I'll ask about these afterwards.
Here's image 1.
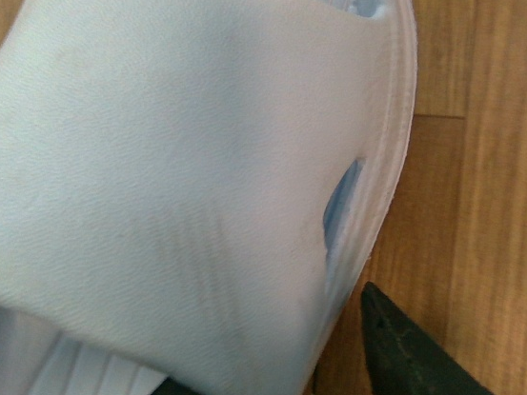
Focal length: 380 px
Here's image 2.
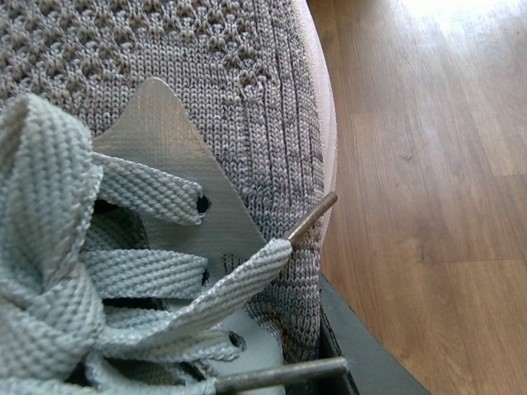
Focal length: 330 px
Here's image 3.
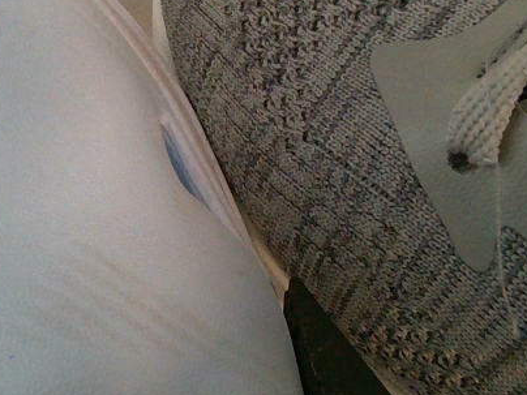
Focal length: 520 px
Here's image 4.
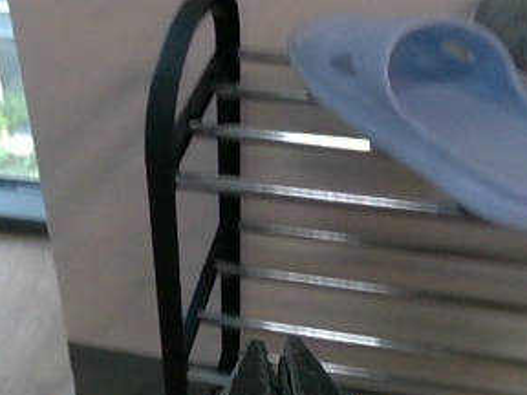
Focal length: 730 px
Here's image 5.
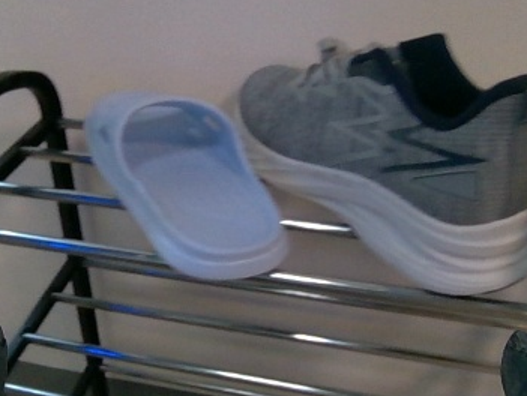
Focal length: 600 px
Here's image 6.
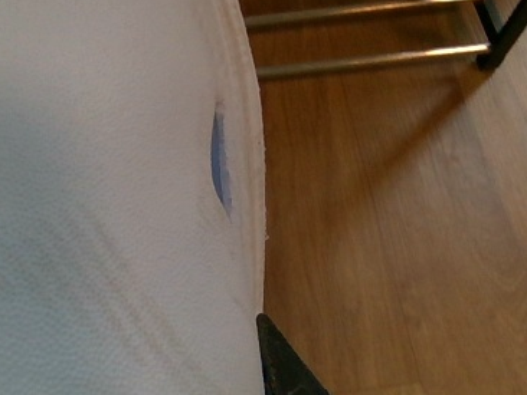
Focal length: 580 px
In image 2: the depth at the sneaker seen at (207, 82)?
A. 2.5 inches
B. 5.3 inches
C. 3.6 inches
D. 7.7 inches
C. 3.6 inches
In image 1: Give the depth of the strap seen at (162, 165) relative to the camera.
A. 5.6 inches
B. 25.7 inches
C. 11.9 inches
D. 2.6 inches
D. 2.6 inches
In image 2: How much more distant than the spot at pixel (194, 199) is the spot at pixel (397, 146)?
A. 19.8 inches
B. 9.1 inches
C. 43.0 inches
A. 19.8 inches
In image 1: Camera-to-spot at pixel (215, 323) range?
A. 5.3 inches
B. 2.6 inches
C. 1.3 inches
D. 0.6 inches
B. 2.6 inches
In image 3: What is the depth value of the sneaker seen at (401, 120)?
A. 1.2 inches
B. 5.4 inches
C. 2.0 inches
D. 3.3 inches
D. 3.3 inches
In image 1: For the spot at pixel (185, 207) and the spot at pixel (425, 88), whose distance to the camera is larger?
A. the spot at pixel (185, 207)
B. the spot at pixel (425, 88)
B. the spot at pixel (425, 88)
